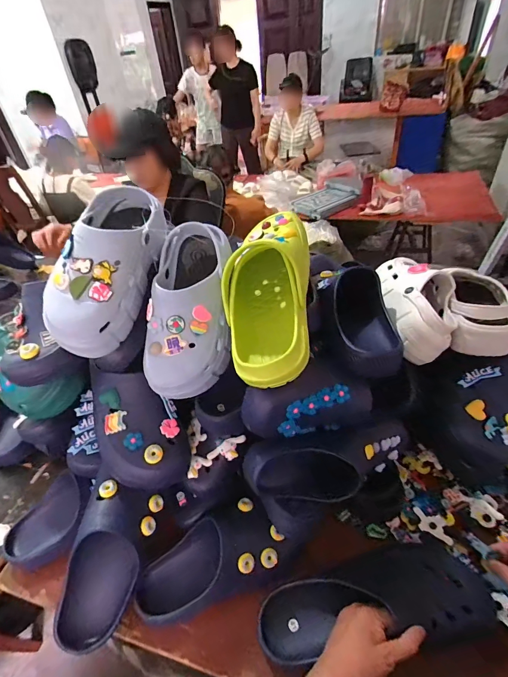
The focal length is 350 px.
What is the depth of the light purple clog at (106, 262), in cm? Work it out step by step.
Edge pixels: (143, 189), (68, 351)
Actual span ≈ 24.1 cm
Span in the image = sqrt((143 - 68)^2 + (351 - 189)^2) = 179 px
Distance from the camera = focal length * actual span / span in the image = 350 * 24.1 / 179 = 47.1 cm
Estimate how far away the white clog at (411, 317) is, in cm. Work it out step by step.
Edge pixels: (398, 257), (433, 361)
Actual span ≈ 19.5 cm
Span in the image = sqrt((433 - 398)^2 + (361 - 257)^2) = 110 px
Distance from the camera = focal length * actual span / span in the image = 350 * 19.5 / 110 = 62.0 cm
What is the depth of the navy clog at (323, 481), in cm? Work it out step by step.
Edge pixels: (274, 524), (400, 421)
Actual span ≈ 24.2 cm
Span in the image = sqrt((400 - 274)^2 + (524 - 421)^2) = 163 px
Distance from the camera = focal length * actual span / span in the image = 350 * 24.2 / 163 = 52.0 cm
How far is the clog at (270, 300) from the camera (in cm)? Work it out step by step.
Edge pixels: (274, 213), (272, 388)
Actual span ≈ 23.2 cm
Span in the image = sqrt((274 - 272)^2 + (388 - 213)^2) = 175 px
Distance from the camera = focal length * actual span / span in the image = 350 * 23.2 / 175 = 46.4 cm
